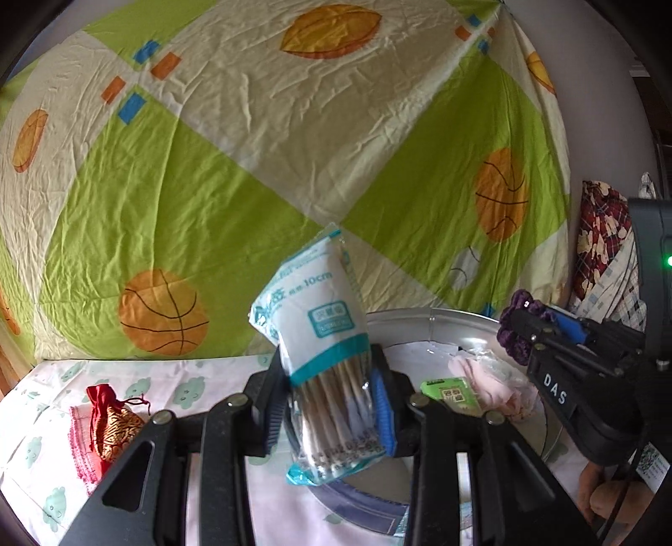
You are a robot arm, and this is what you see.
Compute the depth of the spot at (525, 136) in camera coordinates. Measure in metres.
0.306 m

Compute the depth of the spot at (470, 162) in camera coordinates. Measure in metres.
0.322 m

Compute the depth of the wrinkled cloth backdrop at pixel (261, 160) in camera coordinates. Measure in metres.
0.260 m

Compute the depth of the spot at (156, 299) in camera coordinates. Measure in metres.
0.287 m

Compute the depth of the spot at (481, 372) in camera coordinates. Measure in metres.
0.231 m

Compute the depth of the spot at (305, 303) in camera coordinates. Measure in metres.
0.108 m

